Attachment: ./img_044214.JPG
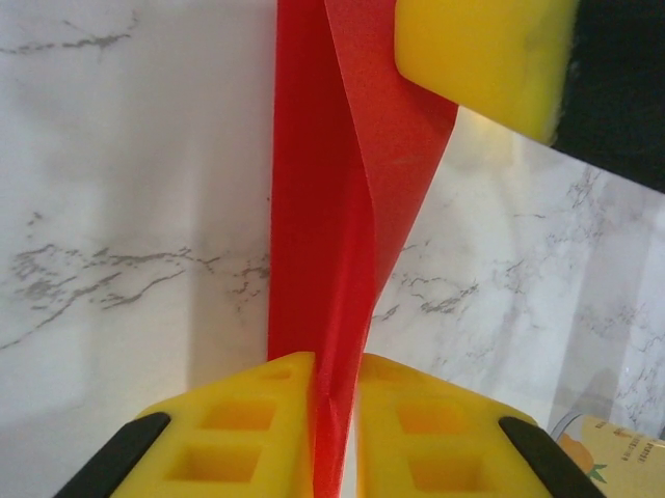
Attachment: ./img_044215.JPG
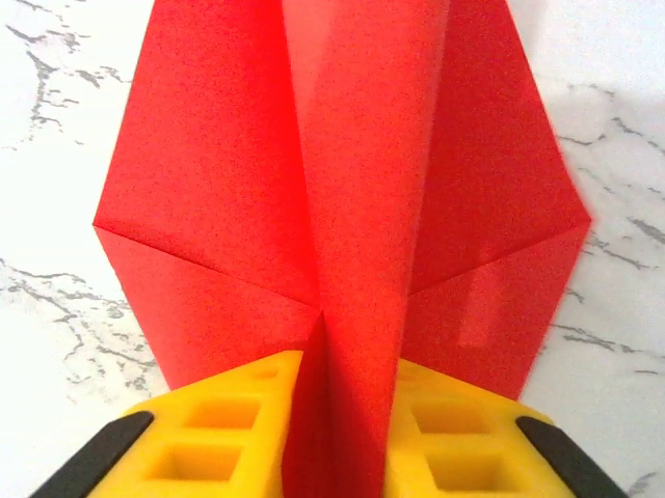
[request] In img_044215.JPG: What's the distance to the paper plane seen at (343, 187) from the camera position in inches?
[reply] About 2 inches.
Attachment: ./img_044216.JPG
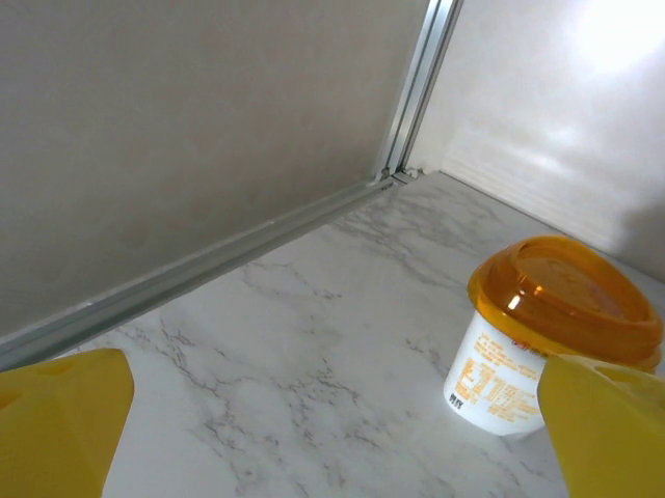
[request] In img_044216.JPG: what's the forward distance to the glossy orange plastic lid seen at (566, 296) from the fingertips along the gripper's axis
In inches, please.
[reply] About 4 inches.
